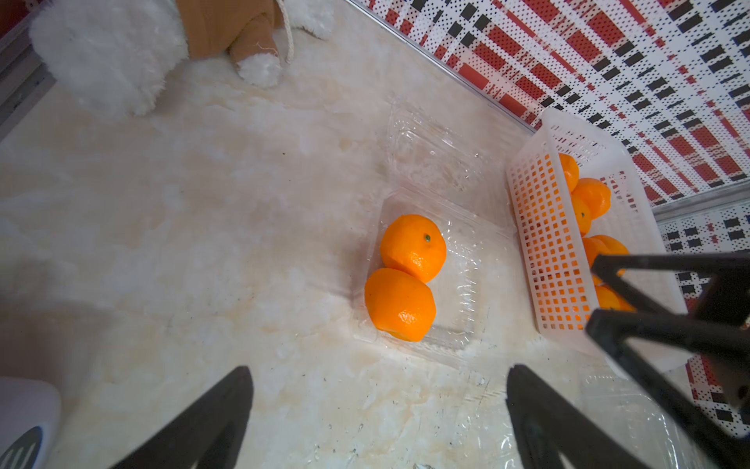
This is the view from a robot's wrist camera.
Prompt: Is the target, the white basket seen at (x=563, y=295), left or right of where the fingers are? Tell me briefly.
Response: Easy: right.

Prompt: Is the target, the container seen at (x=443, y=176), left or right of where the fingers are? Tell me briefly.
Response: Easy: right.

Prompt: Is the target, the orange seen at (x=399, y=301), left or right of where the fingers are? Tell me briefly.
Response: Easy: right.

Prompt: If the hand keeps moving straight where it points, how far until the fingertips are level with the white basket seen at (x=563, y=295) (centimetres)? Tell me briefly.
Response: 21.0 cm more.

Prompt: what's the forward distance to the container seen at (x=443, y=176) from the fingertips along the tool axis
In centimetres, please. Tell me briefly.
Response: I'd say 32.9 cm.

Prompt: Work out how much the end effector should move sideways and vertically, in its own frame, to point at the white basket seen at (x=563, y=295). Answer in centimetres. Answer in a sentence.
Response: Move the gripper 24.2 cm to the right and 13.8 cm down.

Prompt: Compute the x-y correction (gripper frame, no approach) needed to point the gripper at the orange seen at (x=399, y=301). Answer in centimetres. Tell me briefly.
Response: Go 2.0 cm to the right and 7.7 cm down.

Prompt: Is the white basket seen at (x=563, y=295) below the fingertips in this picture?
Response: No.

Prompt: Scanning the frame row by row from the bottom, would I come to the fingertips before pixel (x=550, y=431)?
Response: No.

